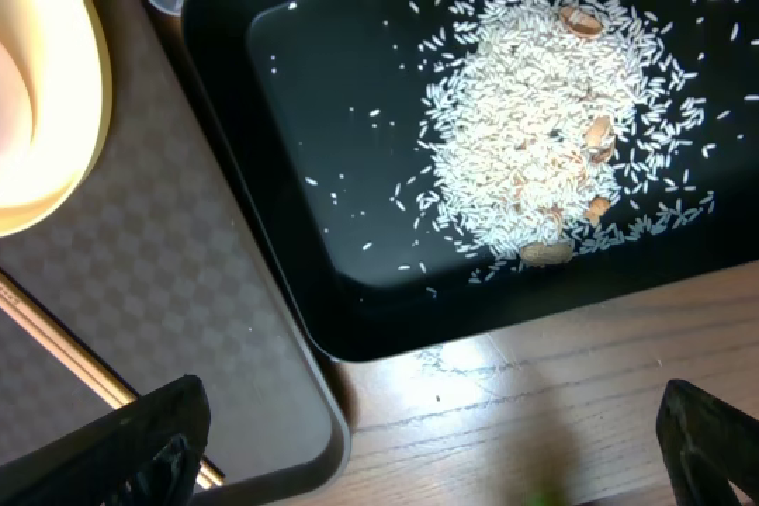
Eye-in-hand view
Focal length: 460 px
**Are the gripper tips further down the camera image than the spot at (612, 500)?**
No.

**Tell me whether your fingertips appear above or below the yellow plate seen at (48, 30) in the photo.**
The fingertips appear below the yellow plate seen at (48, 30) in the photo.

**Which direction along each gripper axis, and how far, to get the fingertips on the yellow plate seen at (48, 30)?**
189 mm to the left, 78 mm up and 177 mm forward in the gripper frame.

